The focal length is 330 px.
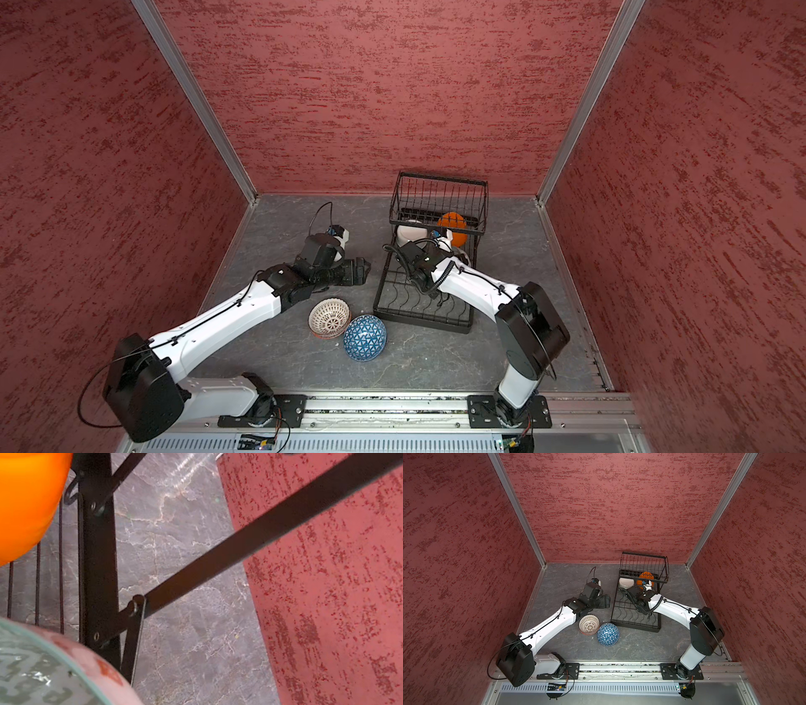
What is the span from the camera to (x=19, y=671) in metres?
0.121

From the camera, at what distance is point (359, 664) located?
438 mm

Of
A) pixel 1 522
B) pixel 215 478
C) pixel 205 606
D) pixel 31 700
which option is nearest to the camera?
pixel 31 700

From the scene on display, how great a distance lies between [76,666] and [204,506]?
40.8 centimetres

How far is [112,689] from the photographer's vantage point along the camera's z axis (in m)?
0.078

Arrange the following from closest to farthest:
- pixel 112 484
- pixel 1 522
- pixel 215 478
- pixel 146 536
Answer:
1. pixel 1 522
2. pixel 112 484
3. pixel 146 536
4. pixel 215 478

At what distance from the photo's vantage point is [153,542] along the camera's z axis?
1.192 feet

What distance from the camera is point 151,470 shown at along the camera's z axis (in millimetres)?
412

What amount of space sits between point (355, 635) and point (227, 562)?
36.1 centimetres

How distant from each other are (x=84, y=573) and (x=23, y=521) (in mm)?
64

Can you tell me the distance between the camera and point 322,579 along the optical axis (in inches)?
19.04

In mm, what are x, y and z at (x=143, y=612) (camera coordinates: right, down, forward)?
(-31, 17, 169)

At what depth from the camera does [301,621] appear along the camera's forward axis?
49.5cm

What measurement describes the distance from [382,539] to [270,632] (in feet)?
0.595

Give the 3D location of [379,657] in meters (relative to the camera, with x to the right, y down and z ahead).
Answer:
(0.214, 0.093, 0.426)

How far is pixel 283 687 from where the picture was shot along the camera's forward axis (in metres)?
0.498

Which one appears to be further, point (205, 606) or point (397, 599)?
point (397, 599)

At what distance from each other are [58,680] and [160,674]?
0.595ft

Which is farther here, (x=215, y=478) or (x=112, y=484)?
(x=215, y=478)

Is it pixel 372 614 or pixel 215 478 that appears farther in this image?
pixel 215 478

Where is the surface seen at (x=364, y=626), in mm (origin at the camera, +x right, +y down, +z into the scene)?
(202, 59, 441)

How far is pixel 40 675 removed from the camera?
0.402 ft

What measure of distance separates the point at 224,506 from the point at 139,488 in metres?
0.162
